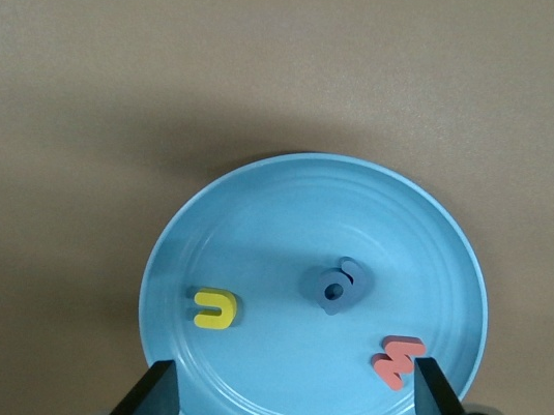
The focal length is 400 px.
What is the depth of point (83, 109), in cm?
22.7
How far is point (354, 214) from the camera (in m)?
0.23
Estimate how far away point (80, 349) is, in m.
0.26
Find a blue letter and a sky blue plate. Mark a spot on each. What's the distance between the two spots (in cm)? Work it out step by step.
Blue letter: at (340, 285), depth: about 23.5 cm
Sky blue plate: at (300, 206), depth: about 23.0 cm
Offset across the image: about 5.1 cm
Depth offset = 23.5 - 23.0 = 0.5 cm
Distance = sqrt(offset across the image^2 + depth offset^2) = sqrt(5.1^2 + 0.5^2) = 5.1 cm
